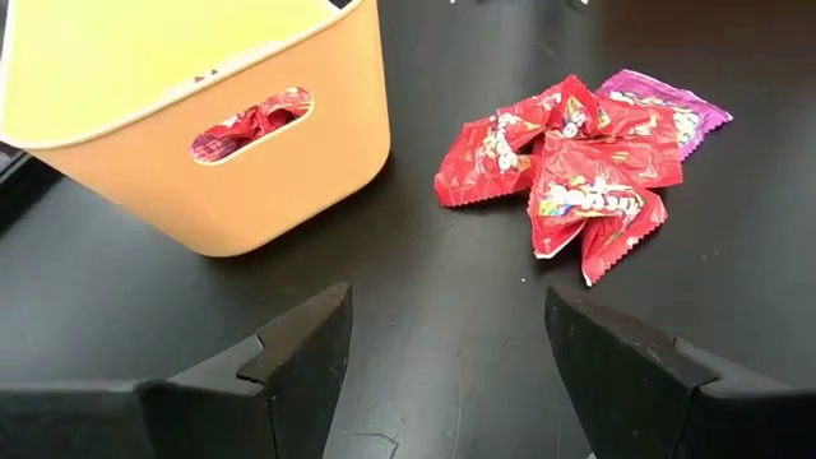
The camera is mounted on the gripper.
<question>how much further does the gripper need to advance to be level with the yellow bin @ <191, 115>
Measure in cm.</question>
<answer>About 8.1 centimeters</answer>
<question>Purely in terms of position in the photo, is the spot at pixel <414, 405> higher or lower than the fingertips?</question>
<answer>Lower</answer>
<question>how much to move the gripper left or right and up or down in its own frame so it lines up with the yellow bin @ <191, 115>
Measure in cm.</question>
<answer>10.2 centimeters to the left; 4.3 centimeters up</answer>
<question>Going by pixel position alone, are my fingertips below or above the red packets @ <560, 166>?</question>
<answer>Below</answer>
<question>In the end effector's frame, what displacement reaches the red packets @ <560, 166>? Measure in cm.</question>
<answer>6.9 centimeters to the right; 1.4 centimeters up; 12.5 centimeters forward</answer>
